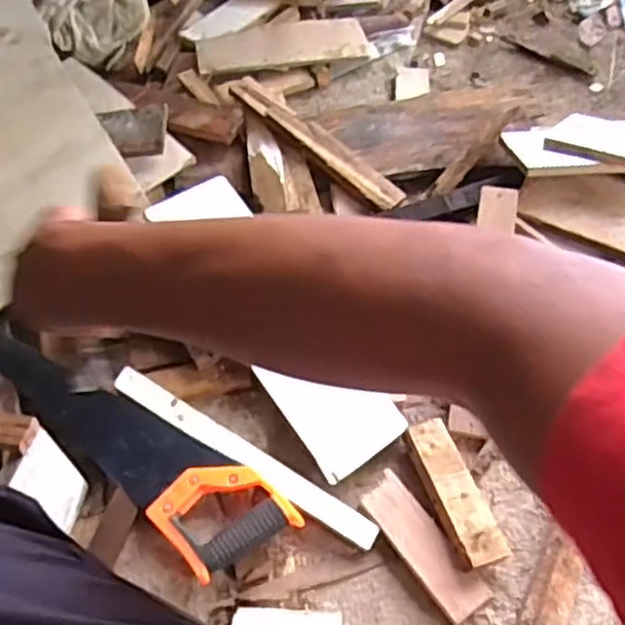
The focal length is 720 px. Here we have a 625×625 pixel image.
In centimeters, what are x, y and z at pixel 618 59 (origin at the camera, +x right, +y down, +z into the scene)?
(53.3, -44.0, 123.5)

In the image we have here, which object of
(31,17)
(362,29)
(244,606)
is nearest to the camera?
(244,606)

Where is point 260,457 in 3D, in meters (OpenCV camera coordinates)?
(-0.059, 0.165, 0.836)

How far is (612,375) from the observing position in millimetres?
199

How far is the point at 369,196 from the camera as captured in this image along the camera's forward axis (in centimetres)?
102.4

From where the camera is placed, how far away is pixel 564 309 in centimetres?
22.4

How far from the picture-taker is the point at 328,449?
0.830 meters

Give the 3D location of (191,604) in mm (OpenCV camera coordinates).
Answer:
(-126, 302, 767)

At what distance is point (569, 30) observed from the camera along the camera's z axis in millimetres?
1296

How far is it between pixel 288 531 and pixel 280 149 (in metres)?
0.533

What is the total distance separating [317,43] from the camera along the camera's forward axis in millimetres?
1187

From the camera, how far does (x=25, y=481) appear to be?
69.5 cm

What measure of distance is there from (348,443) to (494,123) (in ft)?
1.843

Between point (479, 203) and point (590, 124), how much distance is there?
24.9 cm

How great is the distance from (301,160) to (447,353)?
828mm

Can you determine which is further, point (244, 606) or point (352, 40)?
point (352, 40)

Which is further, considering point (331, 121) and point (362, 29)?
point (362, 29)

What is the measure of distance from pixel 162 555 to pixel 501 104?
2.722ft

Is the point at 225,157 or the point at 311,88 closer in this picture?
the point at 225,157

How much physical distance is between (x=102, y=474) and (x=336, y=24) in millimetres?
826

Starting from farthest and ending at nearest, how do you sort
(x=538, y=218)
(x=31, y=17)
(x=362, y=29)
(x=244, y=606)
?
(x=362, y=29)
(x=31, y=17)
(x=538, y=218)
(x=244, y=606)

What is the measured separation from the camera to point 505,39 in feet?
4.233

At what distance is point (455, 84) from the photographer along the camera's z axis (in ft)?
4.052
